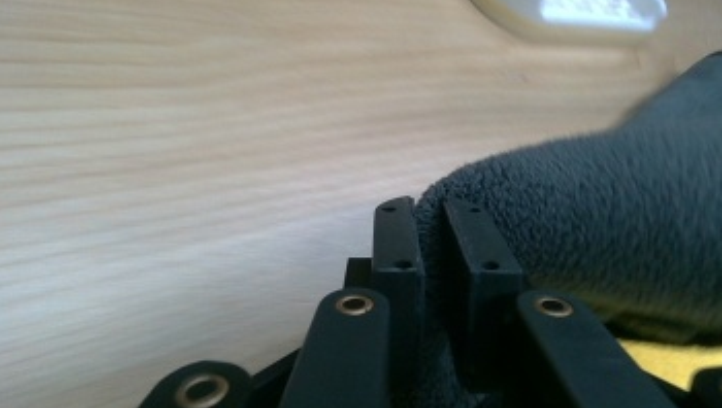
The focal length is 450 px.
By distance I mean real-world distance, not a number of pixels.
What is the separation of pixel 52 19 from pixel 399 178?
0.12 metres

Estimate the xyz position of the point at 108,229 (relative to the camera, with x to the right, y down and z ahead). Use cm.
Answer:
(-6.4, 0.7, 11.7)

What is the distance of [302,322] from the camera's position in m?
0.12

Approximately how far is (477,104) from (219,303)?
14.3 cm

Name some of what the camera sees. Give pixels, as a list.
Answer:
- cloth (628, 231)

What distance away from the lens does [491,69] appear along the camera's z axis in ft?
0.73

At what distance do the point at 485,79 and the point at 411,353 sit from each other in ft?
0.56

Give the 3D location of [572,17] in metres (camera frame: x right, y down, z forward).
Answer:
(0.123, -0.109, 0.255)

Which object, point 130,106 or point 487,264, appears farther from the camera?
point 130,106

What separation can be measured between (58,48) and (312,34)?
8.8 cm

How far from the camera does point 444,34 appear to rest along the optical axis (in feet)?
0.73

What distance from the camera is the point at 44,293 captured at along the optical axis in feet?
0.34

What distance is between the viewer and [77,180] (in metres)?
0.12

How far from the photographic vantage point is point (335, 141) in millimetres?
160

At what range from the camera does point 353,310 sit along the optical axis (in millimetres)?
73

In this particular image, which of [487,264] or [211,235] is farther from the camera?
[211,235]

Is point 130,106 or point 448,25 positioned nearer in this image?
point 130,106

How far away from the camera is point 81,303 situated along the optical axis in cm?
10.6
